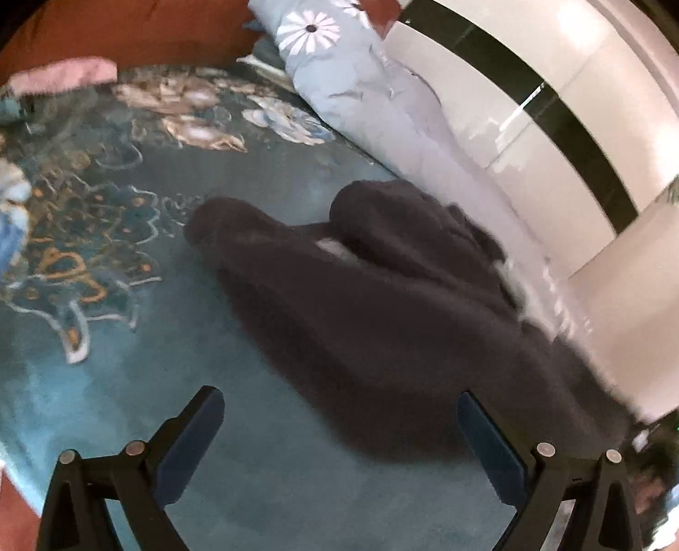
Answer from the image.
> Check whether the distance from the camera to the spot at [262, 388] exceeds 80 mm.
Yes.
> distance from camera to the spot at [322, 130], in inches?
20.4 in.
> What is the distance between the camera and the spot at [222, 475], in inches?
4.3 in.
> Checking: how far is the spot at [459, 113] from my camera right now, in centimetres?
142.0 cm.
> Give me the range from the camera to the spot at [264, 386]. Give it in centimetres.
15.8 cm.
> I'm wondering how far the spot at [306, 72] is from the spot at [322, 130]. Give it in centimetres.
15.2 cm.
